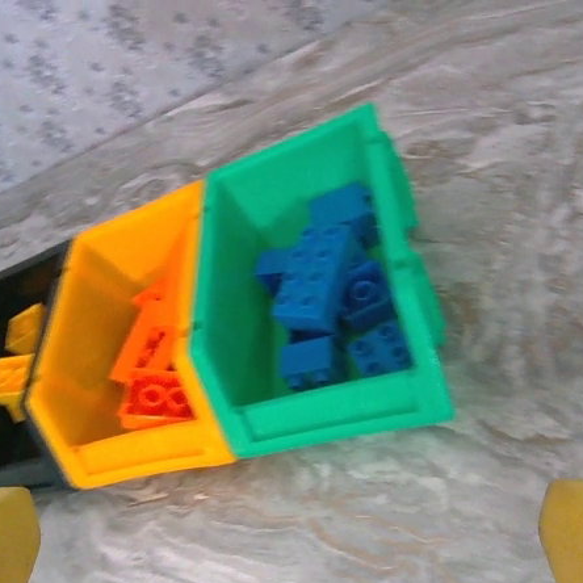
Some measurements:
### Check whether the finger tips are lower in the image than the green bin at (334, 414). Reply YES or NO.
YES

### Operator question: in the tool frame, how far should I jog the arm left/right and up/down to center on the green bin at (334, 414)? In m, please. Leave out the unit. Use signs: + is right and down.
0.024, 0.082

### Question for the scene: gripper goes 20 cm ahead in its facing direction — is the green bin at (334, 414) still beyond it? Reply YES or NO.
NO

